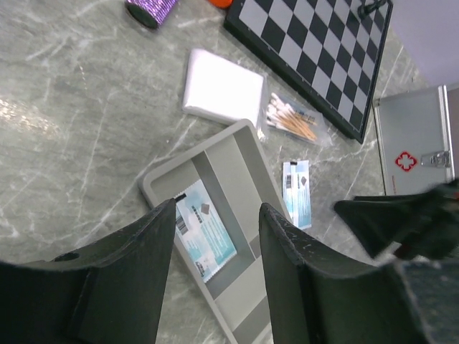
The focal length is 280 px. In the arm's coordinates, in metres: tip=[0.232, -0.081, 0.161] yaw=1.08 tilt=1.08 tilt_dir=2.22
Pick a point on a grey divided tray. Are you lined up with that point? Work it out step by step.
Grey divided tray: pixel (228, 161)
Where the gripper would land, going straight down: (126, 197)
Error right in the picture ≈ 0.119 m
Error up in the picture ≈ 0.042 m
Picture right, in the arm's axes = (cos(yaw), sin(yaw)) = (cos(1.08), sin(1.08)) = (0.471, 0.882)
Picture up, in the arm's axes = (-sin(yaw), cos(yaw)) = (-0.882, 0.471)
Move = error right × picture right + error up × picture up = 0.119 × (0.471, 0.882) + 0.042 × (-0.882, 0.471) = (0.019, 0.125) m
Target = tip + move = (0.232, -0.081) + (0.019, 0.125) = (0.251, 0.044) m
Distance to move = √(0.019² + 0.125²) = 0.126 m
Lined up (within 0.02 m)? 0.126 ≥ 0.02, so no
